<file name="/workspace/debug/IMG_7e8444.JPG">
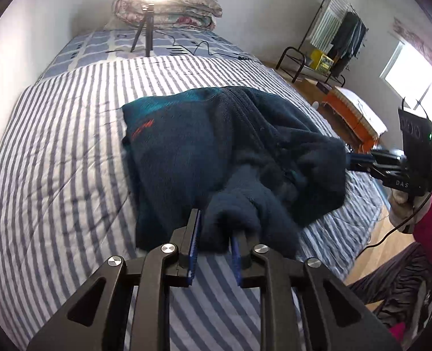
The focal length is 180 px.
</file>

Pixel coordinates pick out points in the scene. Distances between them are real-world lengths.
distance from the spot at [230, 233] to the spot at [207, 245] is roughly 0.6 in
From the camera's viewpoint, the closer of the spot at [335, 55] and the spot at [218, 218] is the spot at [218, 218].
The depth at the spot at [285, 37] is 67.9 in.
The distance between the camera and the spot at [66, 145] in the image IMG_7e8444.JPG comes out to 8.3 in.
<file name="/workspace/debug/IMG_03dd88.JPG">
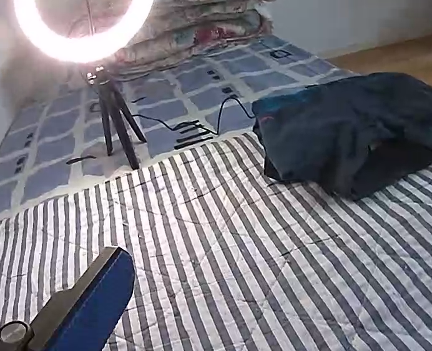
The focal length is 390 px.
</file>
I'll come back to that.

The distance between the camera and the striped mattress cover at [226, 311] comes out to 17.0 in.
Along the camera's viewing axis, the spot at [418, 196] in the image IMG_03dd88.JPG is 19.9 in out.
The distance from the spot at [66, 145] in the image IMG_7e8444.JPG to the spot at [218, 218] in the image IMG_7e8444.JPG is 11.2 in.
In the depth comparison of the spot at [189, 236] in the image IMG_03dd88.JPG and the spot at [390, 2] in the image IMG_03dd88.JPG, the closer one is the spot at [189, 236] in the image IMG_03dd88.JPG.
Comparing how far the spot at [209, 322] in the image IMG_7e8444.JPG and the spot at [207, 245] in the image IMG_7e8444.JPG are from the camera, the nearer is the spot at [207, 245] in the image IMG_7e8444.JPG.
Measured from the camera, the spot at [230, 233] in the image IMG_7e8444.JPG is 3.8 in away.
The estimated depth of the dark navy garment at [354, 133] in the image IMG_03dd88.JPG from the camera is 22.4 in.
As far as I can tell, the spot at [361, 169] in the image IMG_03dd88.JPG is 21.7 in from the camera.
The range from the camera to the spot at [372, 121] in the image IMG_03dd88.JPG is 23.2 in.
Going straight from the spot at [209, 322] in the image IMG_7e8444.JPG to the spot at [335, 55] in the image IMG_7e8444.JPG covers 128.5 in.
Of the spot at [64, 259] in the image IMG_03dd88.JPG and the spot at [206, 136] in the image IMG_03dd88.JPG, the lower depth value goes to the spot at [64, 259] in the image IMG_03dd88.JPG.
